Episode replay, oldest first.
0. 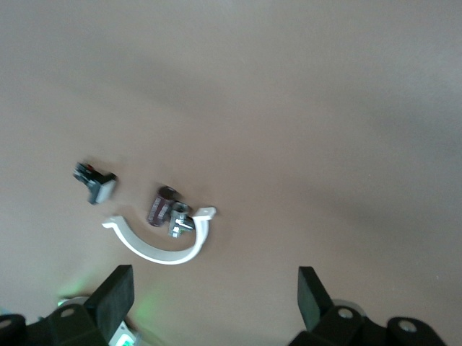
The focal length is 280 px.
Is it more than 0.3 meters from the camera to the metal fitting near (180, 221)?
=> Yes
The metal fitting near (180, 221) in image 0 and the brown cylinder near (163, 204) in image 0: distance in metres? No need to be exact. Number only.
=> 0.04
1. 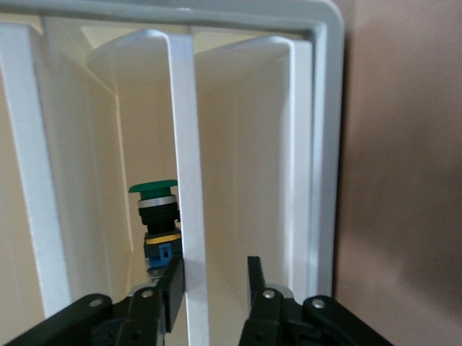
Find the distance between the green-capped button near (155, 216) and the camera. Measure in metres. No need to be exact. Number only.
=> 0.21
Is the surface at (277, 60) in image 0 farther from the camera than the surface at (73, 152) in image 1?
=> Yes
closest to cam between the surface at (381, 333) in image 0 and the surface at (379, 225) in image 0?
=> surface at (381, 333) in image 0
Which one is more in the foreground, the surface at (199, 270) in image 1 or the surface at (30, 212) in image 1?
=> surface at (30, 212) in image 1
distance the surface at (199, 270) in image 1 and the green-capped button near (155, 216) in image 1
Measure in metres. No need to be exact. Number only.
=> 0.07
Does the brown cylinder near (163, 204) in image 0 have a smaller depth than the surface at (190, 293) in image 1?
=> No
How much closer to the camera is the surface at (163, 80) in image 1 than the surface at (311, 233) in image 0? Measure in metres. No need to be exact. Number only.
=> 0.14
